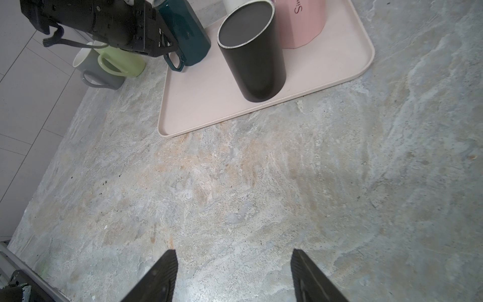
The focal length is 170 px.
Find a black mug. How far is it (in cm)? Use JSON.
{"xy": [249, 40], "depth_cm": 20.4}
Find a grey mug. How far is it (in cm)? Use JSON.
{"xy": [86, 63], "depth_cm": 46.4}
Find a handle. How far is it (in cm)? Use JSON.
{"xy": [104, 67], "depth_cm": 45.7}
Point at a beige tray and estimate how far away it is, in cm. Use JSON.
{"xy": [203, 100], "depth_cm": 35.2}
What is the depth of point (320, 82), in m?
0.26
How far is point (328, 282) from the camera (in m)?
0.07
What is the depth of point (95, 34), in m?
0.26
